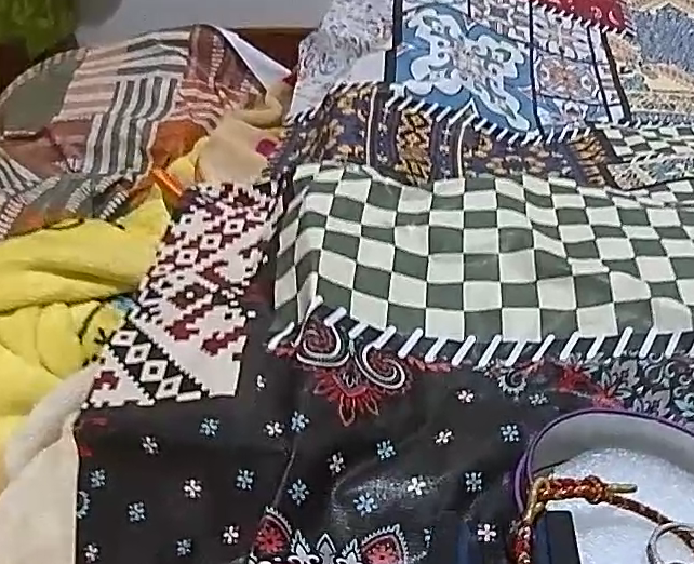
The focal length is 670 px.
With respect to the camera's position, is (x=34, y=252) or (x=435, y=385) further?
(x=34, y=252)

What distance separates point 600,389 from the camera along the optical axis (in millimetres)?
224

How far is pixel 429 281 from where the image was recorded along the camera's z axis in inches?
10.47

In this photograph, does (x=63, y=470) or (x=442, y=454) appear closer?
(x=442, y=454)

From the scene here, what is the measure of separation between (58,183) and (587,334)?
66.3cm

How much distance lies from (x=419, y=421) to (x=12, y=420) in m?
0.213

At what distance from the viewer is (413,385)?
0.229 metres

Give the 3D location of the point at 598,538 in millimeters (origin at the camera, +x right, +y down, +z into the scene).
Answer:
(65, 68, 158)

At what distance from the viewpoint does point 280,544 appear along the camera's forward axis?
0.180 m

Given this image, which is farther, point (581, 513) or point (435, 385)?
point (435, 385)

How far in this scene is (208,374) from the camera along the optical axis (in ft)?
0.776

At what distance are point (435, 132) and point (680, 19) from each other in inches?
14.57

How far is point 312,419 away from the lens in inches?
8.11

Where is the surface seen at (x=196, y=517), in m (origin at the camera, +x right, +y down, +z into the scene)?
(-0.052, 0.074, 0.204)

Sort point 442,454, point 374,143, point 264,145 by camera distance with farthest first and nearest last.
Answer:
point 264,145
point 374,143
point 442,454

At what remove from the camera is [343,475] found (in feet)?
0.651

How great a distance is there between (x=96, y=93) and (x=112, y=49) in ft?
0.345

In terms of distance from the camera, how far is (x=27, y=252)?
0.360 m

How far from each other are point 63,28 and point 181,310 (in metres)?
1.522

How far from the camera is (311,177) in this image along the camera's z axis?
12.49 inches

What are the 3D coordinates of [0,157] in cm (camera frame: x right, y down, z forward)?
(-43.0, -16.0, 72.6)

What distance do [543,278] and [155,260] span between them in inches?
7.16

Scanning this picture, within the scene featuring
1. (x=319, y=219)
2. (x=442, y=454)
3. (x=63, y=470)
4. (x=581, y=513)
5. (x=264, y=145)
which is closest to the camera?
(x=581, y=513)
